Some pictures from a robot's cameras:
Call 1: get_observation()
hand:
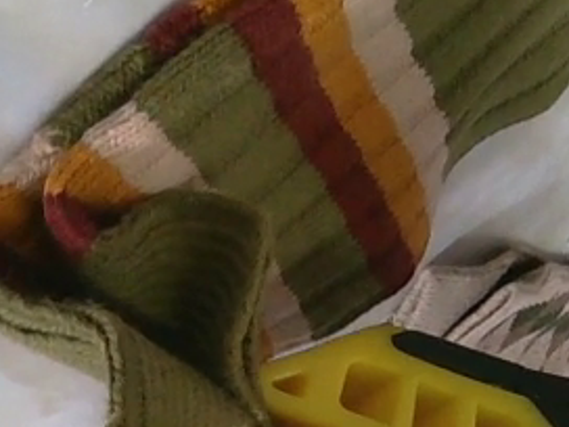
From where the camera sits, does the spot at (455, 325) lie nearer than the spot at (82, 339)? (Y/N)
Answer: N
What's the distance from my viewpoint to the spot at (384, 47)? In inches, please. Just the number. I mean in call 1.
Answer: 6.0
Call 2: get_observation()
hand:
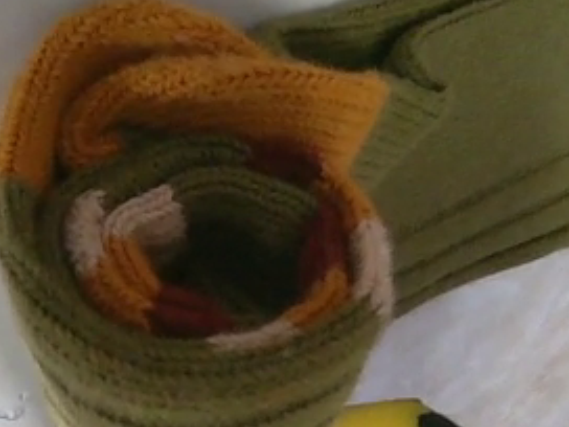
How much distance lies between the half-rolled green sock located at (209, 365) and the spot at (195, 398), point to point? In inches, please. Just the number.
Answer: 0.2
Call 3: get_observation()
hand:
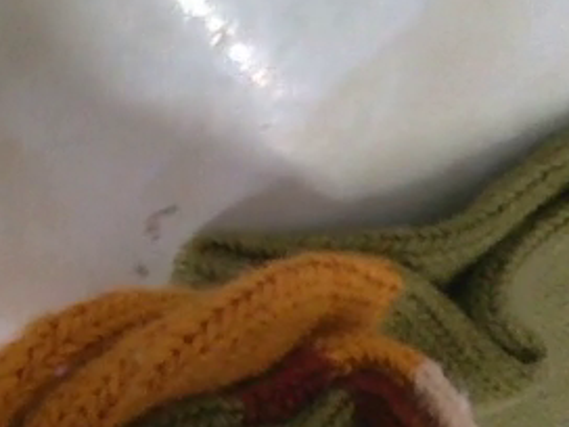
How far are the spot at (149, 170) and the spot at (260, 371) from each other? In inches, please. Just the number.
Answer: 0.8
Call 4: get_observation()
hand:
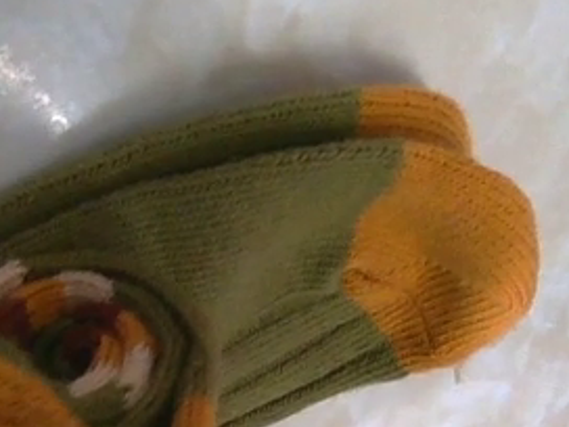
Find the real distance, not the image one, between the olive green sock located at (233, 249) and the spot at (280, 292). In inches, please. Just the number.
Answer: 0.9
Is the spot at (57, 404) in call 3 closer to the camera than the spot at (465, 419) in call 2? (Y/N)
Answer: Y
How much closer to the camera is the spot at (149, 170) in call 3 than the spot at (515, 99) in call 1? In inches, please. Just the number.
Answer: 4.9
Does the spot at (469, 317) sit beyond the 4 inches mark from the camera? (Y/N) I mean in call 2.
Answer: Y
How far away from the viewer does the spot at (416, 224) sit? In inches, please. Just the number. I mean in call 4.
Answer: 6.1
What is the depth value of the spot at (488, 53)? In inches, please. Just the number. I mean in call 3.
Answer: 3.2
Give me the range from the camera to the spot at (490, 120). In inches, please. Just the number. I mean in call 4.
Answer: 7.4
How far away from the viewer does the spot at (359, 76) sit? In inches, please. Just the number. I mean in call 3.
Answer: 2.9
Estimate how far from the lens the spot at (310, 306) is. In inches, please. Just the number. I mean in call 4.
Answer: 6.6
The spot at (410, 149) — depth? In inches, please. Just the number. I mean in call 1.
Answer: 6.9
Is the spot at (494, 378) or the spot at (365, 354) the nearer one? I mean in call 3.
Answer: spot at (365, 354)
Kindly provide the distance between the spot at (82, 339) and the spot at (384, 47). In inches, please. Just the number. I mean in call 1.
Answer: 2.9
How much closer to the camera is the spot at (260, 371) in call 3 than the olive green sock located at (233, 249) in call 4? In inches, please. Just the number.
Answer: 2.6
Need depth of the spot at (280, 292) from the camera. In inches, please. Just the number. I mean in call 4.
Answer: 6.3
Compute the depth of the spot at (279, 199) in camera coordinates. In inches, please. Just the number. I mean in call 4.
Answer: 5.5
